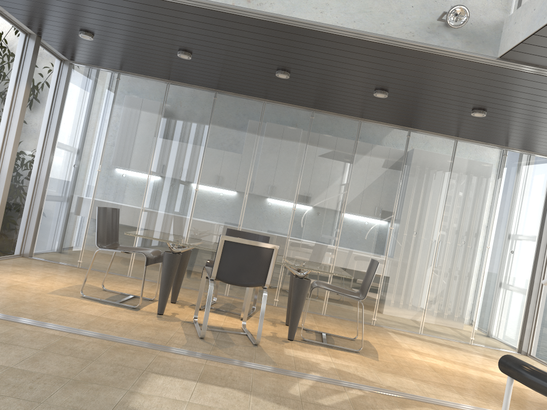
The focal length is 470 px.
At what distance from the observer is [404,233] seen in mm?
6365

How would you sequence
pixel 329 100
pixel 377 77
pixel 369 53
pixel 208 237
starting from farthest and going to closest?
pixel 208 237 → pixel 329 100 → pixel 377 77 → pixel 369 53

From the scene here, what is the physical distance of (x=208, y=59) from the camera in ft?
16.8

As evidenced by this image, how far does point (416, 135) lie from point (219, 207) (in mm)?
2838

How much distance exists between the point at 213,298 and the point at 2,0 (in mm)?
3830

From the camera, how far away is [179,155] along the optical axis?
638 cm

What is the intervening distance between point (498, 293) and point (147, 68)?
546cm

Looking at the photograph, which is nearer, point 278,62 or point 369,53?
point 369,53

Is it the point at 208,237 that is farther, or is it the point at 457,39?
the point at 208,237

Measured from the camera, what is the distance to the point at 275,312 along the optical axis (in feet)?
19.5

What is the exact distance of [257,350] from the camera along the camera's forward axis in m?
4.09

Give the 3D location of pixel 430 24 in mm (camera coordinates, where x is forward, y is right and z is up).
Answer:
(3664, 1217, 1394)

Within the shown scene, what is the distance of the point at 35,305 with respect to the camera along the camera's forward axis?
13.6 feet

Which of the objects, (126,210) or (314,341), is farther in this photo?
(126,210)

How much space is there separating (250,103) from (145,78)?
148cm

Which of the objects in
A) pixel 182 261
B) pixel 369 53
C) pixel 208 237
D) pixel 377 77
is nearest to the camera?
pixel 369 53

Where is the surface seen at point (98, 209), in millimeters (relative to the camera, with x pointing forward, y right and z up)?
(4782, -1766, -40)

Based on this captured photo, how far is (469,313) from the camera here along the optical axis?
633 cm

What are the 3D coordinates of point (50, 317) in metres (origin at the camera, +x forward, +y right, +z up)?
(3.86, -1.82, -0.92)

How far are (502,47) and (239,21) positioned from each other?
2.08m

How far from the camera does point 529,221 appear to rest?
21.0 feet

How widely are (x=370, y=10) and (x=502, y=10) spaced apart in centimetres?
102

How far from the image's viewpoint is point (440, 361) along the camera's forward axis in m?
5.04
